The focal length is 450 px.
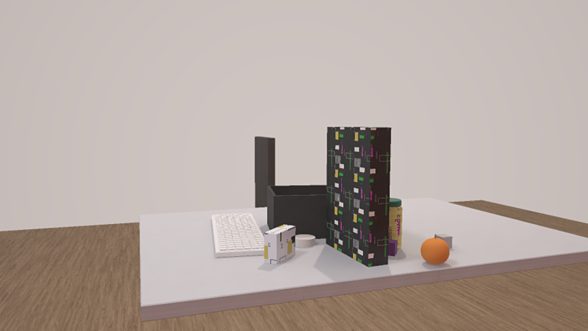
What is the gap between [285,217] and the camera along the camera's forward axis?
3.904 feet

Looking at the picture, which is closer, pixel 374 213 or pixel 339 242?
pixel 374 213

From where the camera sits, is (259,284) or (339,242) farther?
(339,242)

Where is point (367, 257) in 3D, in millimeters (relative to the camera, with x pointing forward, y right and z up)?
(970, 161, -199)

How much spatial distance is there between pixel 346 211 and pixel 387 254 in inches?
5.40

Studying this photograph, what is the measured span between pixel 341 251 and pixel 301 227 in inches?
6.20

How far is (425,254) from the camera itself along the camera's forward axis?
98.0 centimetres

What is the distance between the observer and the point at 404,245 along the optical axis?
1.143m

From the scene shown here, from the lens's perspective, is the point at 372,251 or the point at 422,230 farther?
the point at 422,230

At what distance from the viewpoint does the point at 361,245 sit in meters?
0.994

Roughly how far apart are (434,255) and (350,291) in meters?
0.214

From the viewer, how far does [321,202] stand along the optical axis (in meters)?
1.201

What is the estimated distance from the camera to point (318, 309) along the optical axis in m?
2.809

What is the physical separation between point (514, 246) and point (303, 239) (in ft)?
1.772

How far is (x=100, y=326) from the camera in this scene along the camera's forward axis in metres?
2.561

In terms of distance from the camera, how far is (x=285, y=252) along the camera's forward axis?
3.345 ft

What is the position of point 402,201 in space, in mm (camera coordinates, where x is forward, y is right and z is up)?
(1792, 437, -146)
